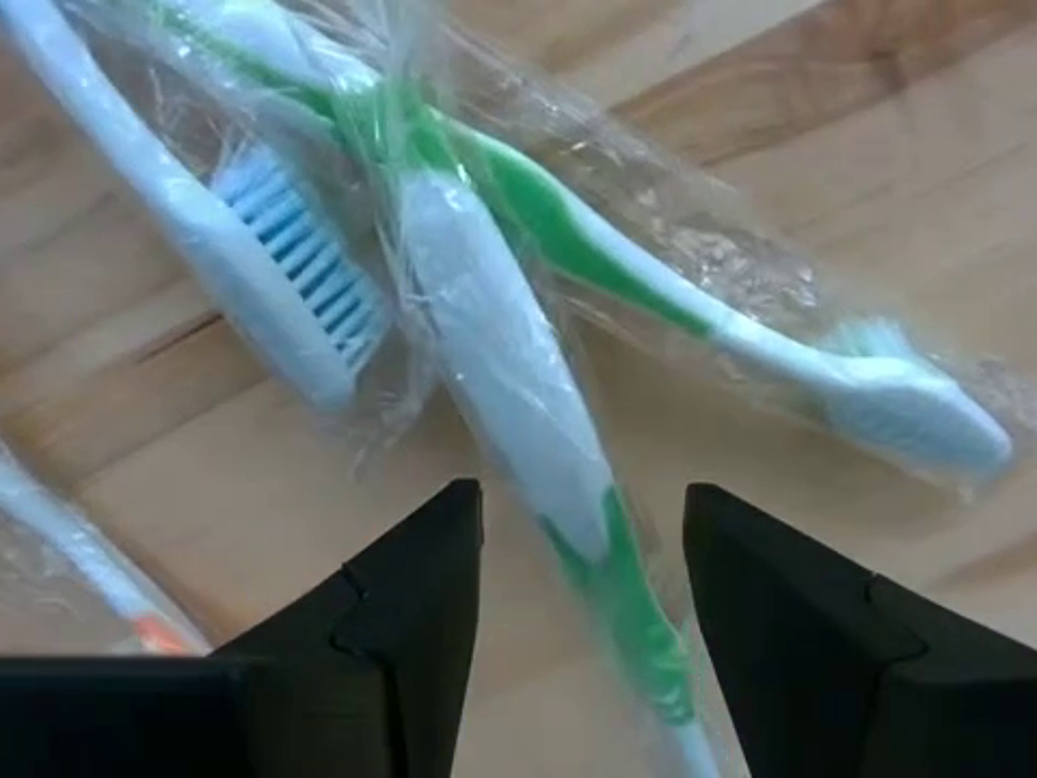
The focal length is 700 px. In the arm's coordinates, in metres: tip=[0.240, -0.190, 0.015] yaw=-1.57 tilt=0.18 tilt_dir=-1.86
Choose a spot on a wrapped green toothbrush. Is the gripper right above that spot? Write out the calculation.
Wrapped green toothbrush: at (532, 435)
Where the gripper would land: (578, 516)
Error right in the picture ≈ -0.009 m
Error up in the picture ≈ 0.020 m
Picture right, in the arm's axes = (cos(yaw), sin(yaw)) = (cos(-1.57), sin(-1.57)) = (0.001, -1.000)
Picture up, in the arm's axes = (-sin(yaw), cos(yaw)) = (1.000, 0.001)
Move = error right × picture right + error up × picture up = -0.009 × (0.001, -1.000) + 0.020 × (1.000, 0.001) = (0.020, 0.009) m
Target = tip + move = (0.240, -0.190) + (0.020, 0.009) = (0.260, -0.181) m
Distance to move = √(0.020² + 0.009²) = 0.022 m
Lined up (within 0.02 m)? 0.022 ≥ 0.02, so no
